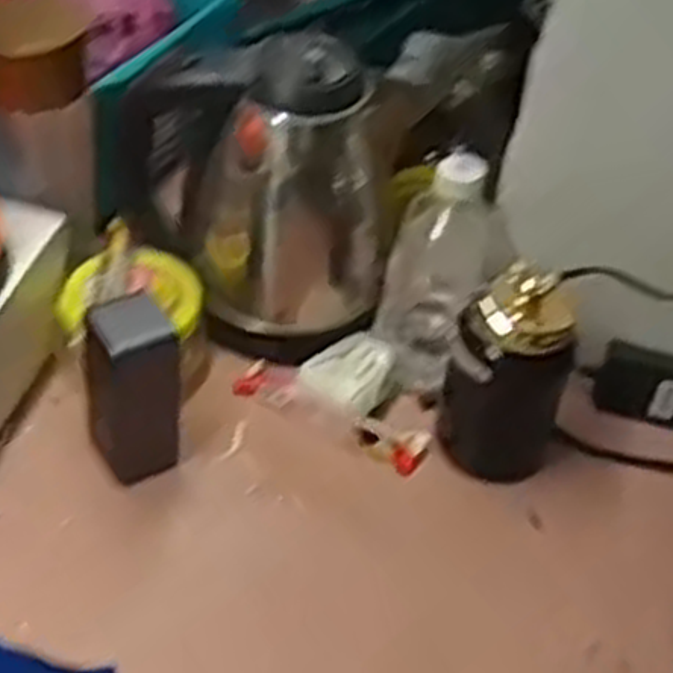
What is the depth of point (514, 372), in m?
0.786
